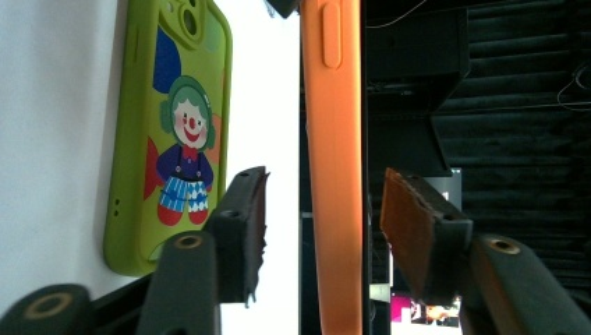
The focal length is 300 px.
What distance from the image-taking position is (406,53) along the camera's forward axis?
118.5cm

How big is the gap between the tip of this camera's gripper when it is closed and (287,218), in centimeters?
27.3

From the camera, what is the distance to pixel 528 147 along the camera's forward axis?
5.459ft

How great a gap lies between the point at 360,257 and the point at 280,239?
28.0cm

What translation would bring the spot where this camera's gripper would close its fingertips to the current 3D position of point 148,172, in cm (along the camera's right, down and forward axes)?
(-7.1, -0.4, 1.5)

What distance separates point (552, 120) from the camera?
162.8 centimetres

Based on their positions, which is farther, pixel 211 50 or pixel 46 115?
pixel 211 50

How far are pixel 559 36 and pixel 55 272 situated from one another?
2.213 meters

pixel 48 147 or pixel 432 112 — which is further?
pixel 432 112

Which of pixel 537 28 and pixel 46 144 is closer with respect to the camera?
pixel 46 144

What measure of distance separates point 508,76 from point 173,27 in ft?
6.567

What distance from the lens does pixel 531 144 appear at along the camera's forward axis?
1660 millimetres

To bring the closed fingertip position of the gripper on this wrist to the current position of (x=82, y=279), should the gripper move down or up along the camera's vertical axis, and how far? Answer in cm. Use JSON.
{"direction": "down", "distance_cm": 3.4}

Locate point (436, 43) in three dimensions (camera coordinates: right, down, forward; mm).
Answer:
(541, -472, 1154)

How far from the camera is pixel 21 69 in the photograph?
91 mm

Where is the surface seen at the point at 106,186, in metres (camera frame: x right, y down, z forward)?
(-0.075, 0.007, 0.119)

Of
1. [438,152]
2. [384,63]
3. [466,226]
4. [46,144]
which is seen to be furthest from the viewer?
[438,152]

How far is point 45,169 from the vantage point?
97 mm

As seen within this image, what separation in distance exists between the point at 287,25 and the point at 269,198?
23.0 centimetres

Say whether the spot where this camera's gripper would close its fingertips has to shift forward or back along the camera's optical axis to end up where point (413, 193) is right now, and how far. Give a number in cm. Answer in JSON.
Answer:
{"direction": "back", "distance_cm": 3.2}

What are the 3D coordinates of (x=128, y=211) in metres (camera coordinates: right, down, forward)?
(-0.065, 0.017, 0.118)

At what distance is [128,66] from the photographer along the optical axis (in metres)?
0.126

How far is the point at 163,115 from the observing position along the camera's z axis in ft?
0.451

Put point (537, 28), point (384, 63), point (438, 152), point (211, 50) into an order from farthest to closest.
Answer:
point (537, 28) > point (438, 152) > point (384, 63) > point (211, 50)

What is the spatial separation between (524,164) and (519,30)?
72.9 centimetres

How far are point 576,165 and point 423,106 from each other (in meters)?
0.889

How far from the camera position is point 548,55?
160.6cm
